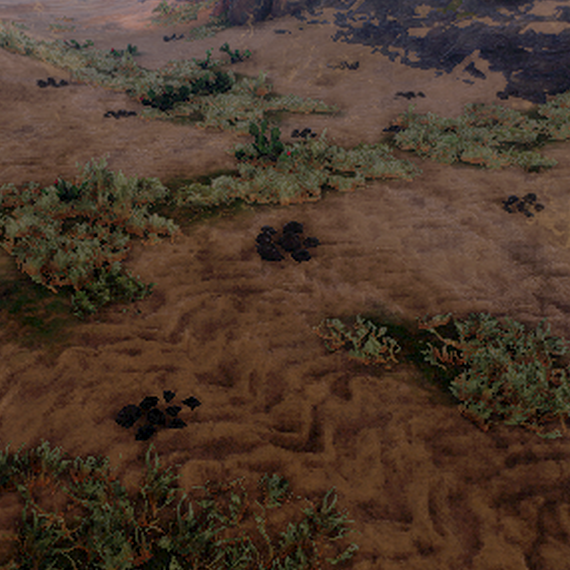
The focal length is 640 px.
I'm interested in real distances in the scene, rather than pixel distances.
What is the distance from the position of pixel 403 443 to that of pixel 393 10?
15.5 metres

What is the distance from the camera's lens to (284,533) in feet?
9.95

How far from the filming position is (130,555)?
2.84 metres

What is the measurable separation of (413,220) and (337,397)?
3.59 metres

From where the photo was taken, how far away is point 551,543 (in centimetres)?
336

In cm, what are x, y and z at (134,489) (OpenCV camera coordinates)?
(-80, 107, 324)

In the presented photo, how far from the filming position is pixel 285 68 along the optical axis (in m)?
15.4

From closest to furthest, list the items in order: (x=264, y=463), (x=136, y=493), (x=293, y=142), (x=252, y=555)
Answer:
(x=252, y=555), (x=136, y=493), (x=264, y=463), (x=293, y=142)

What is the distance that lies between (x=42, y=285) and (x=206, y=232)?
6.34 feet

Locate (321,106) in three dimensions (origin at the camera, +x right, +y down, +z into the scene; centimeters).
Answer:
(61, -334, 1220)

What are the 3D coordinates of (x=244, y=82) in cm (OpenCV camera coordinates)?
(-94, -428, 1357)

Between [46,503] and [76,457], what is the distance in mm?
309

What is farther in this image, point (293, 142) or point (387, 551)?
point (293, 142)

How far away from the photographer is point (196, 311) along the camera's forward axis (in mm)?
5004

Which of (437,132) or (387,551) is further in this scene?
(437,132)

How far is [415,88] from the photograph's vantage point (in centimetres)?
1346

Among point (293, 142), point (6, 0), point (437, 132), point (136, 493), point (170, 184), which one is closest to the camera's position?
point (136, 493)

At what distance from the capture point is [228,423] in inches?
150

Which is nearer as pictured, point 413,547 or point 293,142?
point 413,547

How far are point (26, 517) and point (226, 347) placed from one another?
1903 millimetres

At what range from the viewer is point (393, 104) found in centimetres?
1270

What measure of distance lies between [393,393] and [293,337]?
2.88 ft

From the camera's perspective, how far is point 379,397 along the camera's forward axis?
429 cm
